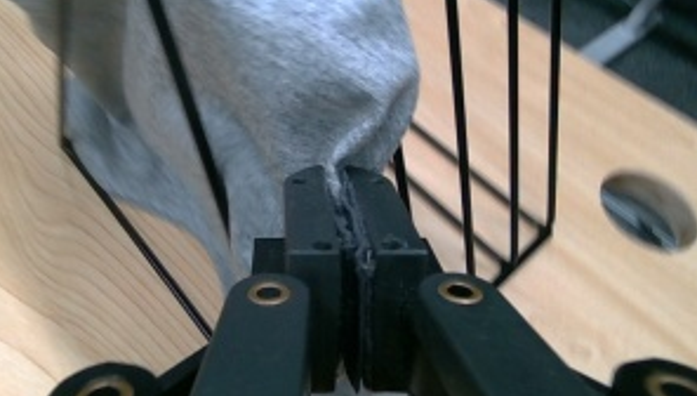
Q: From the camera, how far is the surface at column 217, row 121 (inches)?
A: Estimated at 6.2 inches.
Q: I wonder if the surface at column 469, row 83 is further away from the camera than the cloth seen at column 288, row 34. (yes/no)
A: yes
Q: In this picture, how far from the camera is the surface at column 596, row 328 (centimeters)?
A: The surface at column 596, row 328 sits about 24.4 centimeters away.
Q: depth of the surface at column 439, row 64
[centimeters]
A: Approximately 32.9 centimeters.
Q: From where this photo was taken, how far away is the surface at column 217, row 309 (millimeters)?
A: The depth is 215 millimeters.
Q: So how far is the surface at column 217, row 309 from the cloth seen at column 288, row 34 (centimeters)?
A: Close to 12.9 centimeters.
